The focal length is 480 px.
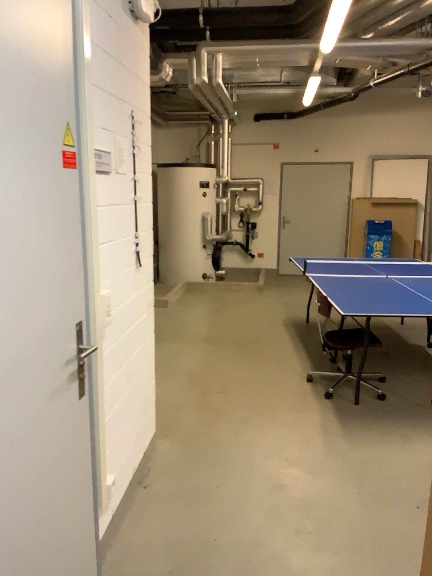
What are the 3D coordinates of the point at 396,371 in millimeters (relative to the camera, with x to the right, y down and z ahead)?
(1558, 772, 4172)

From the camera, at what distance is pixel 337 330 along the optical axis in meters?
3.82

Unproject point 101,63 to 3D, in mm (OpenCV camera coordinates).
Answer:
(-436, -838, 1856)

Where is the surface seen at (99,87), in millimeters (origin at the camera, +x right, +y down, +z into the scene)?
(-440, -735, 1836)

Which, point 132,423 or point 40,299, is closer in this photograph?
point 40,299

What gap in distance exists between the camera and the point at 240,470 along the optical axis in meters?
2.71

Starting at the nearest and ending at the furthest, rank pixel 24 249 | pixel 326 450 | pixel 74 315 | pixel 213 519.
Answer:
pixel 24 249 → pixel 74 315 → pixel 213 519 → pixel 326 450

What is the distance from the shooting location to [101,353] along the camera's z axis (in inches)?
77.8

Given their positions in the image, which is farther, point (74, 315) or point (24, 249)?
point (74, 315)

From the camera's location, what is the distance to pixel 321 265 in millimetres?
4602

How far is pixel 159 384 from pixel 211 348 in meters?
0.97

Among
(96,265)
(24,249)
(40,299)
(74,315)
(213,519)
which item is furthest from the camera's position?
(213,519)

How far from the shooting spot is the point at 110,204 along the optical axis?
2.02 meters

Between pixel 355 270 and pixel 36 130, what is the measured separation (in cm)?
359

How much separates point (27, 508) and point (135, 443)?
100 centimetres

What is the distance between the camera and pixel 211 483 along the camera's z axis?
259 centimetres

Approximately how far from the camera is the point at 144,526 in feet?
7.41

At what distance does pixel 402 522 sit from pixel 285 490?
0.58 meters

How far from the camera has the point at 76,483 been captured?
5.59ft

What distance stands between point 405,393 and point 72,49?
10.8 feet

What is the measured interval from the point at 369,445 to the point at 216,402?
111 cm

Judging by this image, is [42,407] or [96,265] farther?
[96,265]

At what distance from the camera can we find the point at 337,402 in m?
3.57
